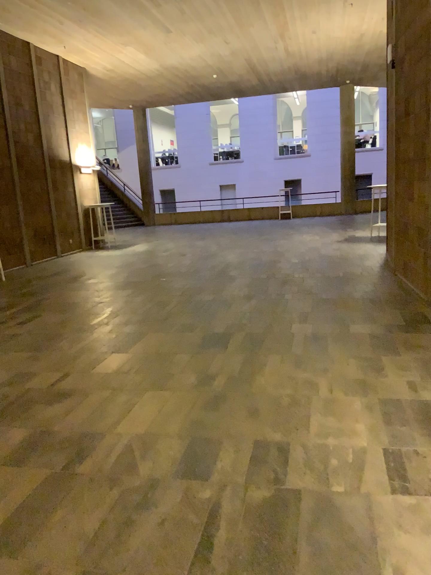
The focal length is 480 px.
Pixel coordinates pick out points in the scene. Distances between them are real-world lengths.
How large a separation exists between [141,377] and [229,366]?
0.70 meters

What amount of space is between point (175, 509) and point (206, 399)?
1.12 meters

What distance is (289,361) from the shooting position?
3836mm

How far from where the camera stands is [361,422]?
2.80 m

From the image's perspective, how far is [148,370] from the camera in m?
3.86

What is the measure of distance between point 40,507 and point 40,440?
663 mm

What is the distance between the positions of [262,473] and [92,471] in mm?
884

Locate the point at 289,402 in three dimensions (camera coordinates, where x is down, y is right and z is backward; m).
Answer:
(0.79, 0.49, -3.12)

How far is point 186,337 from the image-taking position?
15.4 feet

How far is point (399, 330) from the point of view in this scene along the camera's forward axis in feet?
14.3

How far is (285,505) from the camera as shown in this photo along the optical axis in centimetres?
212

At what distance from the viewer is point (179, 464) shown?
2.49 meters

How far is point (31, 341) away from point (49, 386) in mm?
1297

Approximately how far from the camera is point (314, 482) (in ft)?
7.43

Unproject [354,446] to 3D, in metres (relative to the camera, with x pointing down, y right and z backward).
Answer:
(0.88, 0.75, -2.55)

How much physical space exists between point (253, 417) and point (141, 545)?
1.16 m

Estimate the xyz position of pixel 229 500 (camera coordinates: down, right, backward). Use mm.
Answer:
(999, 66, -2178)

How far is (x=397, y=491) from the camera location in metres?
2.16
